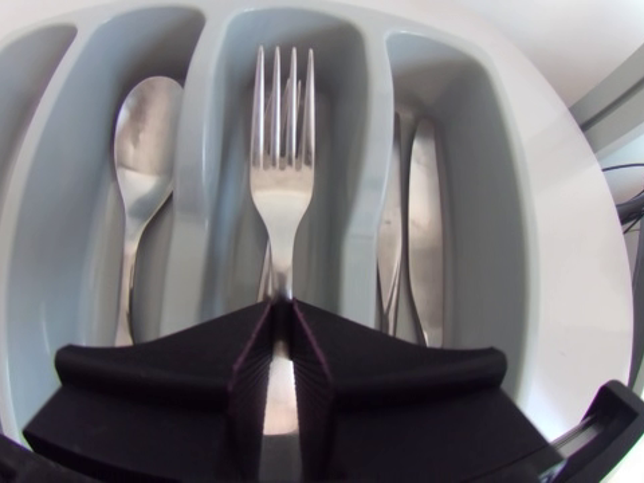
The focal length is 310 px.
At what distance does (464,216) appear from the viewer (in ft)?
0.447

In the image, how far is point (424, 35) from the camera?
0.367 ft

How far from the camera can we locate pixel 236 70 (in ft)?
0.385

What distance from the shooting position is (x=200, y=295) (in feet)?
0.341

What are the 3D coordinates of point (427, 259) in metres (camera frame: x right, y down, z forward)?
(0.052, 0.009, 0.143)

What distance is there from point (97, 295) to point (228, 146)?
95 millimetres

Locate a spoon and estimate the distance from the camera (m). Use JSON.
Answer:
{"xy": [142, 134], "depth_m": 0.113}

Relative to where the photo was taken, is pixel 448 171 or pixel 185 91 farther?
pixel 448 171

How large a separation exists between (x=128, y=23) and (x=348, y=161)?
0.119 metres

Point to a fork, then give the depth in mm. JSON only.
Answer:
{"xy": [281, 148], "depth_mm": 111}

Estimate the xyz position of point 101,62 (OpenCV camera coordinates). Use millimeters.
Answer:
(-100, -83, 95)

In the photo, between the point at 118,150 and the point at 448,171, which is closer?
the point at 118,150

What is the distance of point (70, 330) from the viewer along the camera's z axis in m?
0.100

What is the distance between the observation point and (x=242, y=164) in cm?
13.3

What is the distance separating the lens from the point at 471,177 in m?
0.133

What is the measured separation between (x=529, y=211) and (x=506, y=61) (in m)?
0.221

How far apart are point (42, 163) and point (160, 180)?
0.055 metres

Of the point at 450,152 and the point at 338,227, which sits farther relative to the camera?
the point at 450,152

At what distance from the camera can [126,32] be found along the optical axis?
0.094m
